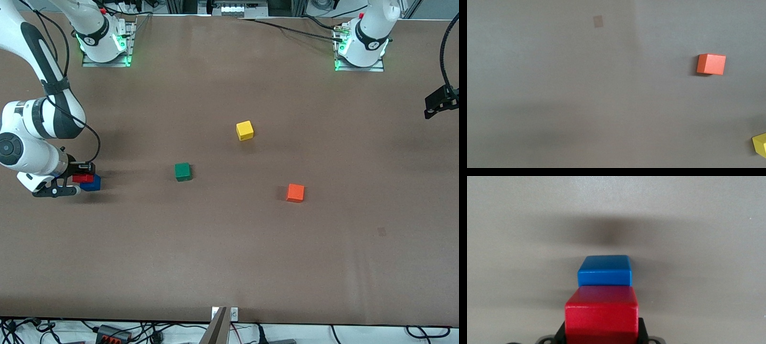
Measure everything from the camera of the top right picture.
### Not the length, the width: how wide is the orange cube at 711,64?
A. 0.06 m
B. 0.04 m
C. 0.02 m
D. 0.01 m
A

